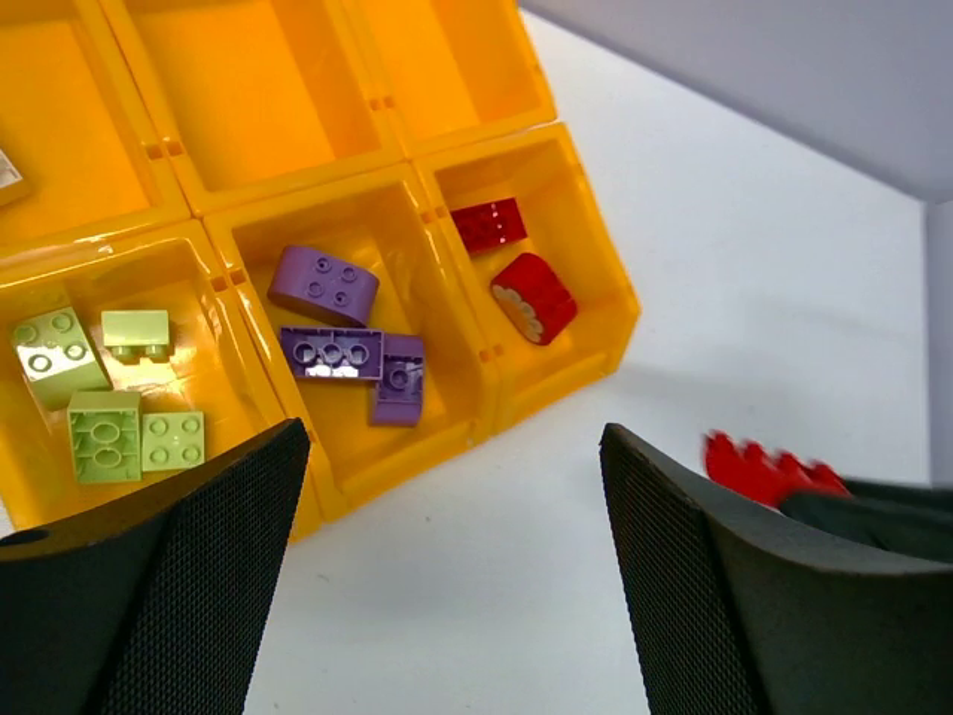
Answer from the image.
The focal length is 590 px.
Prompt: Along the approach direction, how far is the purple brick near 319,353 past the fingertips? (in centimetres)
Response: The purple brick near 319,353: 15.0 centimetres.

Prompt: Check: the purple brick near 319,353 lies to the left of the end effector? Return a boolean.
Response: true

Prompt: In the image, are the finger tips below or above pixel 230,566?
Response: In the image, the finger tips are above pixel 230,566.

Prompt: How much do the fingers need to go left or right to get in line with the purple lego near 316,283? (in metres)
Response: Estimate: 0.090 metres left.

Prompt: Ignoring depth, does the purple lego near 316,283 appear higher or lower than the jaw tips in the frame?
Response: The purple lego near 316,283 is higher in the frame.

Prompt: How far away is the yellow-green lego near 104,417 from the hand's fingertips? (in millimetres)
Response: 243 millimetres away.

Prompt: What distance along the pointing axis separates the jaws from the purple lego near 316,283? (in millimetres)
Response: It's 171 millimetres.

